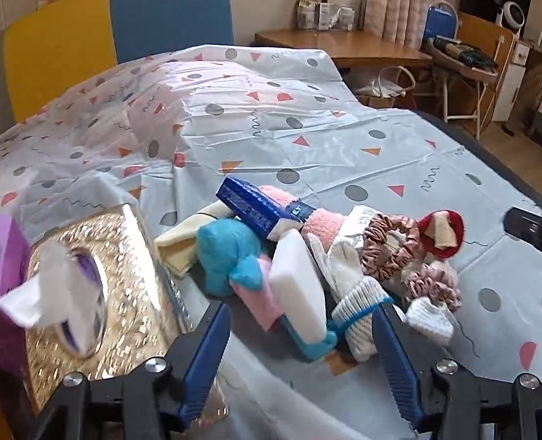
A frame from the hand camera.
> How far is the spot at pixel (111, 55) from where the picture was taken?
27.2 inches
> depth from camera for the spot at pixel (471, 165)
16.9 inches
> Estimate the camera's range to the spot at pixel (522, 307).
9.3 inches
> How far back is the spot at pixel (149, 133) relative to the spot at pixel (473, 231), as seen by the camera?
6.4 inches
